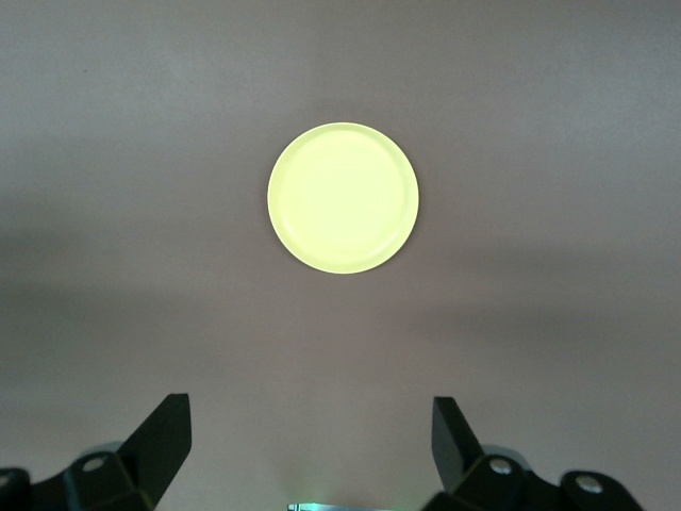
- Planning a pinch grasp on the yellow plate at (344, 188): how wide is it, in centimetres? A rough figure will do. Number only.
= 19
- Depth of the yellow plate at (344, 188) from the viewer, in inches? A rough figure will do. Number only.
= 20
